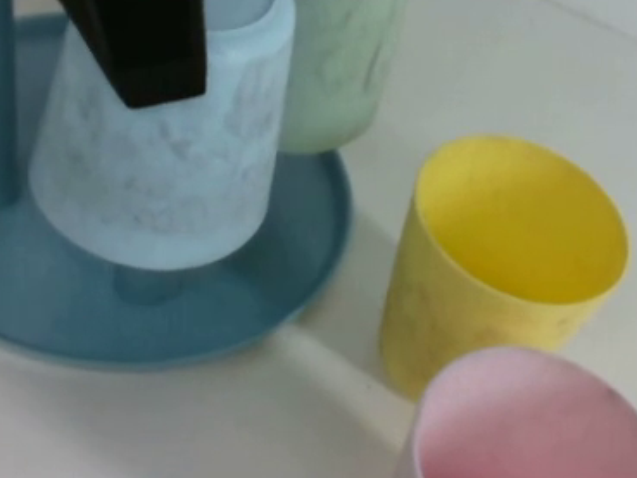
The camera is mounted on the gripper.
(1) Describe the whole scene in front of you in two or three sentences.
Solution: Several pastel-coloured cups are on and around a round blue plate on a pale surface. A pale blue cup and a pale green cup are at the plate, while a yellow cup and a pink cup are to the right of it. A dark gripper part reaches in from the top left, in front of the pale blue cup.
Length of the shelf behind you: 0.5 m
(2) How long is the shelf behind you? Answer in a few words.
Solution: 0.5 m
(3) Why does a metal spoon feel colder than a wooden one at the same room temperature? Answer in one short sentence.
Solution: Metal conducts heat away from your skin faster than wood does.
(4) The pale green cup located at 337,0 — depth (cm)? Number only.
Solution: 32.7
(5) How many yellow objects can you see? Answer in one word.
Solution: One
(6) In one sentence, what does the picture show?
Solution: It shows pale blue, green, yellow and pink cups near a blue plate on a light surface, with part of a dark gripper at the top.
